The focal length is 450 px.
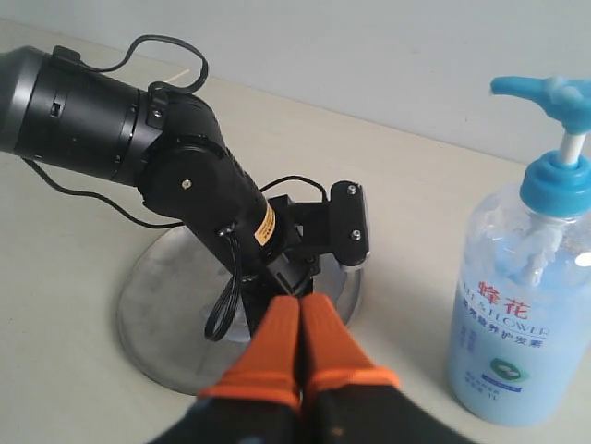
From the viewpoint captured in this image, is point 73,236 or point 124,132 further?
point 73,236

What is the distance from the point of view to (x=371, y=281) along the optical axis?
18.79 inches

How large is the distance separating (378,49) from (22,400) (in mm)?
574

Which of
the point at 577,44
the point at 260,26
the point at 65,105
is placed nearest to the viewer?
the point at 65,105

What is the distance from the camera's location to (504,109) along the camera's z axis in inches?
22.00

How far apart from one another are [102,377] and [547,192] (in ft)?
1.324

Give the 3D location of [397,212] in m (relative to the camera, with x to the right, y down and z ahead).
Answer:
(0.125, 0.010, 0.551)

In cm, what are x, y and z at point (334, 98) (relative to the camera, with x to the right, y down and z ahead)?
(6.5, -16.9, 73.3)

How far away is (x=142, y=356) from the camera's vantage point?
0.439 m

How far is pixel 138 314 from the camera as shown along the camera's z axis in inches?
18.79

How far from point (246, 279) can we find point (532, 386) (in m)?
0.211

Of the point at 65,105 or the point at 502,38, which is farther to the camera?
the point at 502,38

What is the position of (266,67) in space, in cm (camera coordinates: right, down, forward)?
(-4.8, -23.6, 79.4)

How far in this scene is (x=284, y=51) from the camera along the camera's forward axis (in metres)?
0.742

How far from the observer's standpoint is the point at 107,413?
0.404m

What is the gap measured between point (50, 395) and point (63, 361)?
35mm

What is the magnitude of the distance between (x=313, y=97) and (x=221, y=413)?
731 millimetres

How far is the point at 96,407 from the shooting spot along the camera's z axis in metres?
0.410

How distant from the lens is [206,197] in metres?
0.293

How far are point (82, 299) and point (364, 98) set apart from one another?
18.50 inches

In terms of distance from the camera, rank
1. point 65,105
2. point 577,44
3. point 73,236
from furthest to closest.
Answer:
point 73,236, point 577,44, point 65,105

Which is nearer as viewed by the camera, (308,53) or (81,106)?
(81,106)

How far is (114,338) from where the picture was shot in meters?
0.464
